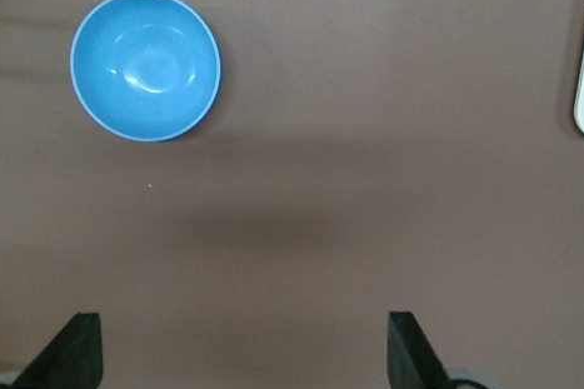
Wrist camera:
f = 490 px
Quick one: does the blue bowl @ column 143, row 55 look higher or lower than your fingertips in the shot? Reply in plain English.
The blue bowl @ column 143, row 55 is higher in the shot.
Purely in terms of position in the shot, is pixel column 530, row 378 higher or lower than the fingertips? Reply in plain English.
In the shot, pixel column 530, row 378 appears lower than the fingertips.
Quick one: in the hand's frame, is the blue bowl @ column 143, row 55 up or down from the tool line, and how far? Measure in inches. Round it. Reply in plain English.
Estimate: 5 inches up.
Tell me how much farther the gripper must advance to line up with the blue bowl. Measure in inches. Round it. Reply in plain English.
I'd say 13 inches.
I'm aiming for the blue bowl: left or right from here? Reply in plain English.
Left, as far as I can tell.
